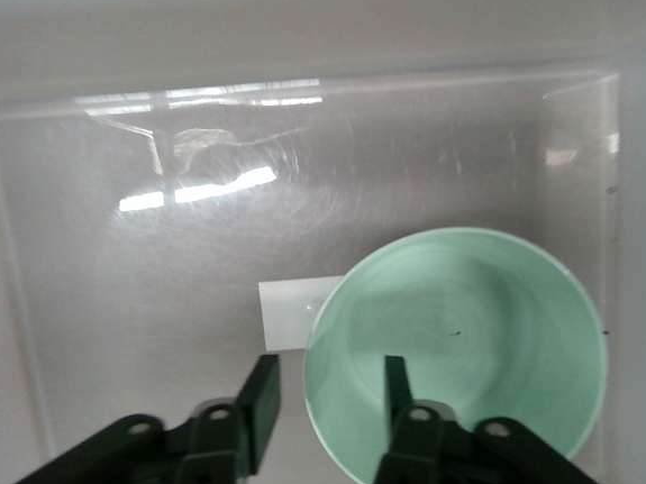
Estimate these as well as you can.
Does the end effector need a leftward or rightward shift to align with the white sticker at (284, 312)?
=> That's left.
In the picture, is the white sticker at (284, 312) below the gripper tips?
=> No.
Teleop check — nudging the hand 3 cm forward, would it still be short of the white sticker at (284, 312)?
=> yes
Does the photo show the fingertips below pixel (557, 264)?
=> Yes.
